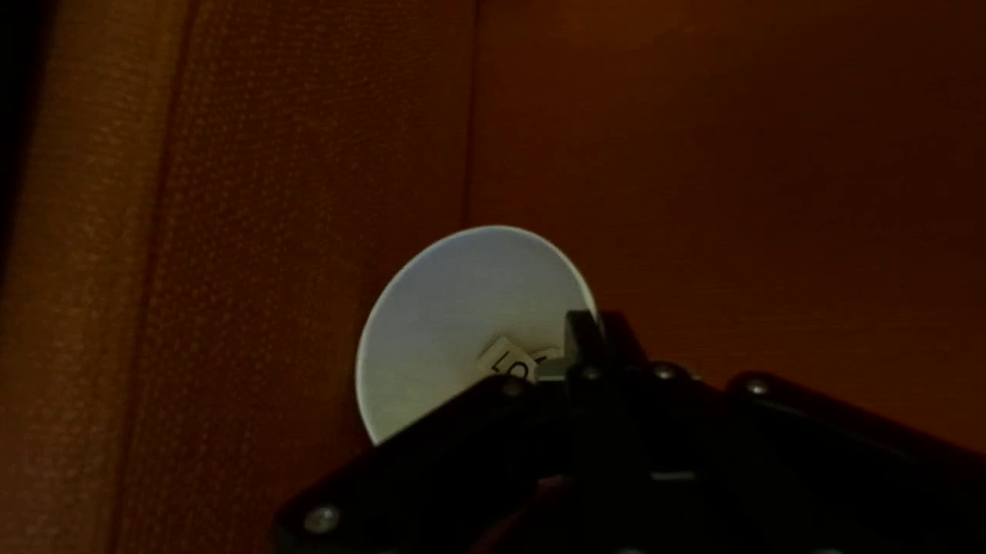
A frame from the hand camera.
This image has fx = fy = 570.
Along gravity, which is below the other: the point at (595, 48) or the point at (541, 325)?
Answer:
point at (595, 48)
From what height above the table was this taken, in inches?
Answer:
11.2
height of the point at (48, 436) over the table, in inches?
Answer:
7.8
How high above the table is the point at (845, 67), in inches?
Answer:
0.0
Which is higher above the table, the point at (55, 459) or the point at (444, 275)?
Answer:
point at (55, 459)
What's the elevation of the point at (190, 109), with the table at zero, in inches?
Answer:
7.5
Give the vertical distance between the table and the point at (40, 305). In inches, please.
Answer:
7.9
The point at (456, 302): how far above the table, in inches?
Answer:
4.4
